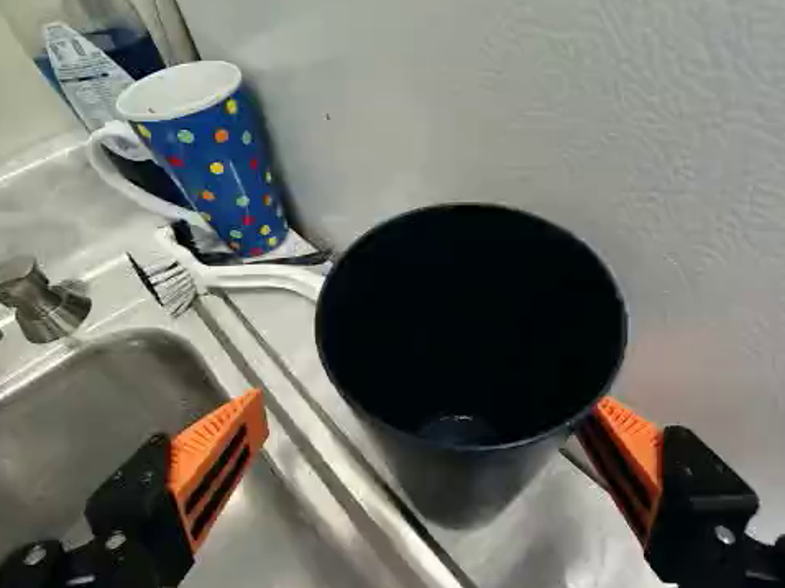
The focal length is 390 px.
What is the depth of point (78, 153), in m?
0.354
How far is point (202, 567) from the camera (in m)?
0.235
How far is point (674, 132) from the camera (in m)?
0.105
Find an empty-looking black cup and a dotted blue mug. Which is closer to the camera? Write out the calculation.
Empty-looking black cup: pixel (470, 327), depth: about 17.9 cm
Dotted blue mug: pixel (217, 168), depth: about 29.4 cm
Depths: 17.9 < 29.4
Answer: empty-looking black cup
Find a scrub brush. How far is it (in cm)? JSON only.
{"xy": [245, 275], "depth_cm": 32.2}
